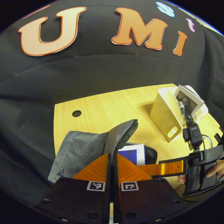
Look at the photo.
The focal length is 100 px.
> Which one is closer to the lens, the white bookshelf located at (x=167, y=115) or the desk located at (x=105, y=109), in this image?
white bookshelf
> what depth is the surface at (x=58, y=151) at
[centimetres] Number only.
36
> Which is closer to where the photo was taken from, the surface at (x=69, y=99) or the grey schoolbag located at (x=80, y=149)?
grey schoolbag located at (x=80, y=149)
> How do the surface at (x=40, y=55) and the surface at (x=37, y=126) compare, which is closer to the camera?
surface at (x=40, y=55)
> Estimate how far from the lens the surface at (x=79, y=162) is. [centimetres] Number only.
34
